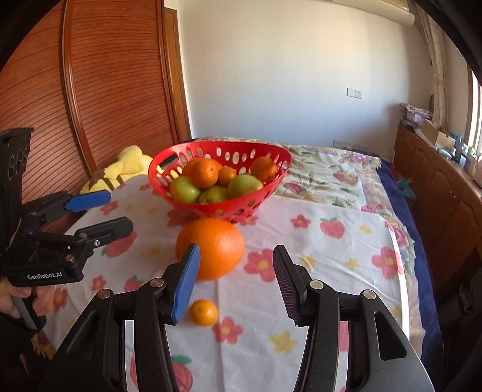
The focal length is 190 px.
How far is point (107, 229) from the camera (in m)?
0.124
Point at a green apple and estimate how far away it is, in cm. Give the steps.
Location: (245, 184)
Opposite edges: (227, 189), (258, 179)
Apparent size = √((258 − 227)² + (189 − 179)²) = 33 px
True size ≈ 4.9 cm
Distance from the camera = focal length × true size / apparent size = 190 × 4.9 / 33 = 28.2 cm
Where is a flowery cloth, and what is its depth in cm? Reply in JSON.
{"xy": [253, 349], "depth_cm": 15.5}
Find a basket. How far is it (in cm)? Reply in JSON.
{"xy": [236, 155], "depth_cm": 40.6}
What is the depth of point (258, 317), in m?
0.188
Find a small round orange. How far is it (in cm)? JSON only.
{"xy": [203, 311], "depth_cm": 16.8}
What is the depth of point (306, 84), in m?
1.526
